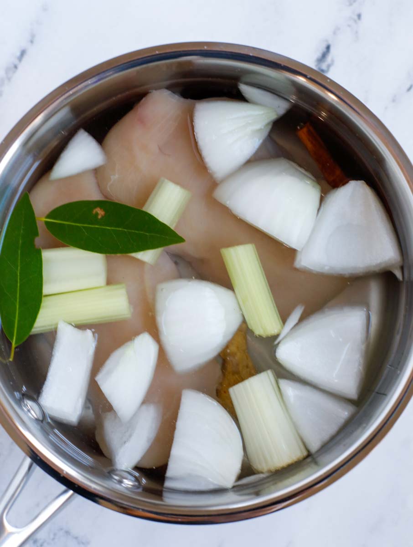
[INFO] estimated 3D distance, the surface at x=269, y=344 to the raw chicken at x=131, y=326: 0.071 meters
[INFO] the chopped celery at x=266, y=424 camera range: 0.394 meters
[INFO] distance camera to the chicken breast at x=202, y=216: 0.403 meters
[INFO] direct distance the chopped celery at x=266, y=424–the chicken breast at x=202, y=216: 0.110 meters
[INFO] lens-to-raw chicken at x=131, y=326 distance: 0.400 meters
